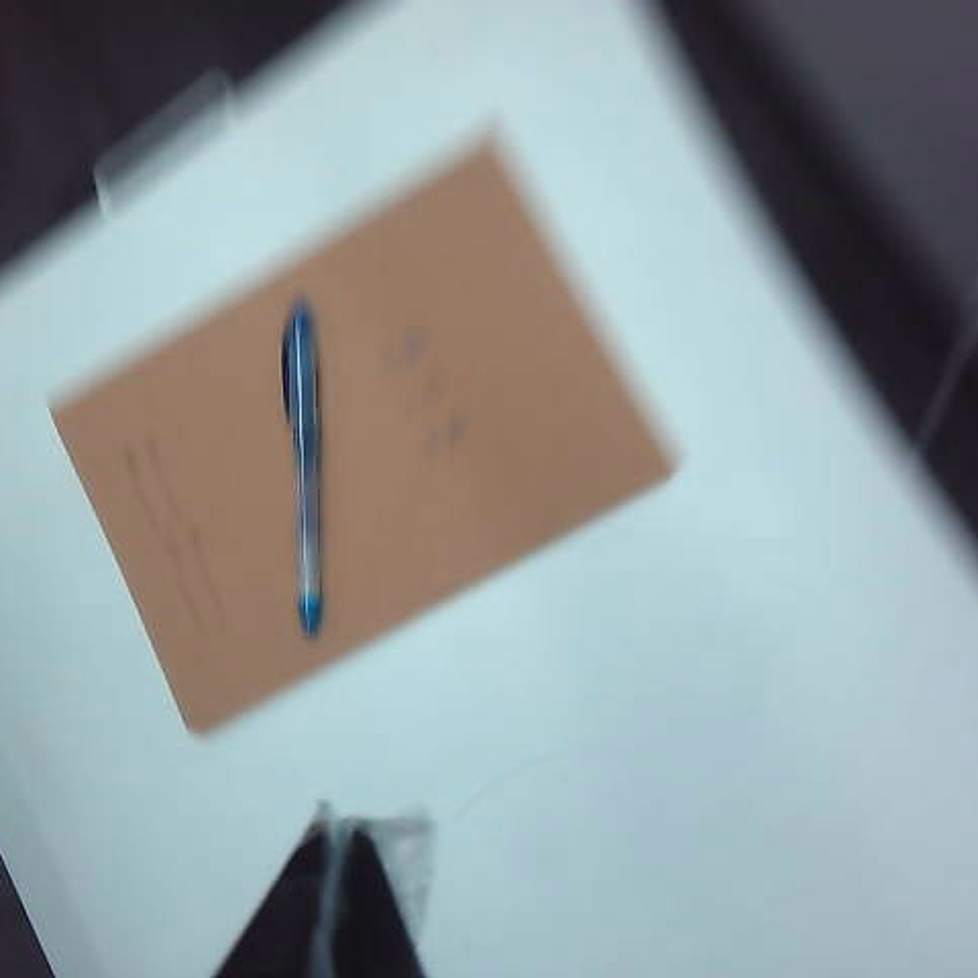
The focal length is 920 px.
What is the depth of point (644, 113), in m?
0.423
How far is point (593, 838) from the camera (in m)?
0.395
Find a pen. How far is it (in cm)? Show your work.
Pixel: (304, 471)
Edge pixels: (297, 304), (312, 636)
Size in pixels = √((312 − 297)² + (636 − 304)²) = 332 px
True size ≈ 15.7 cm
Depth = focal length × true size ÷ size in pixels = 920 × 15.7 ÷ 332 = 43.5 cm
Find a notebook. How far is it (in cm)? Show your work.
Pixel: (487, 449)
Edge pixels: (120, 564), (579, 307)
Size in pixels = √((579 − 120)² + (564 − 307)²) = 526 px
True size ≈ 24.8 cm
Depth = focal length × true size ÷ size in pixels = 920 × 24.8 ÷ 526 = 43.4 cm
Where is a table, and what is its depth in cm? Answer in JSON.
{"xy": [632, 693], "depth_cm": 40.0}
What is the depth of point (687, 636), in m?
0.398
